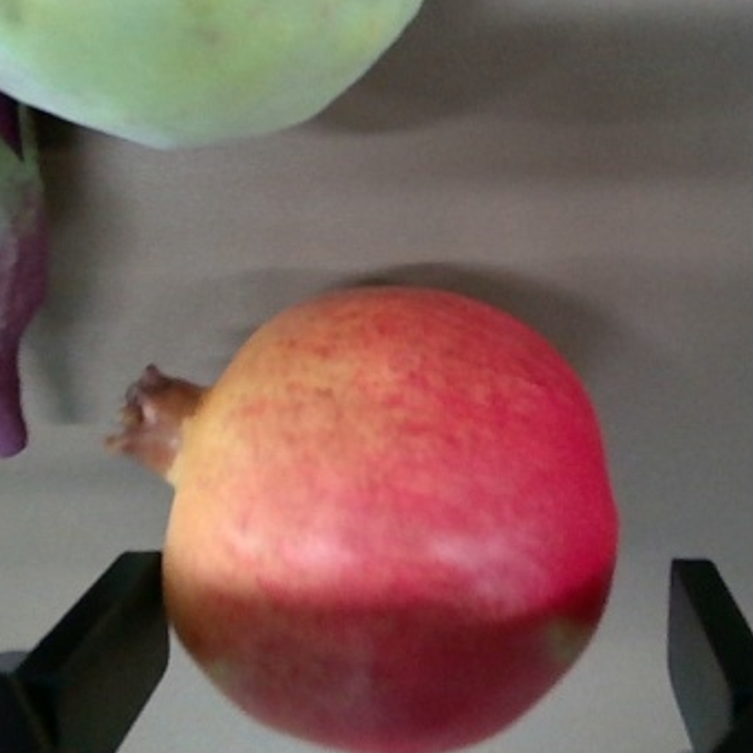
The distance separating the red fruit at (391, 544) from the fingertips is 57 mm.
